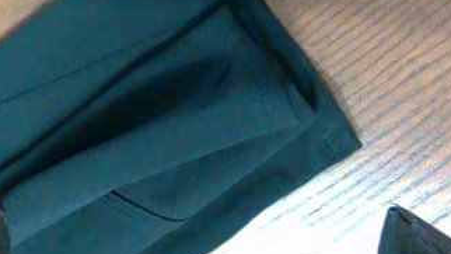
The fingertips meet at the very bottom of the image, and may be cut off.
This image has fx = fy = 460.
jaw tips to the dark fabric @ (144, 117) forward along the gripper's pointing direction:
11.2 centimetres
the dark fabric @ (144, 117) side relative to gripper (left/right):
Left
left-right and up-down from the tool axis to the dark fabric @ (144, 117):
Left 2.4 centimetres, down 3.4 centimetres
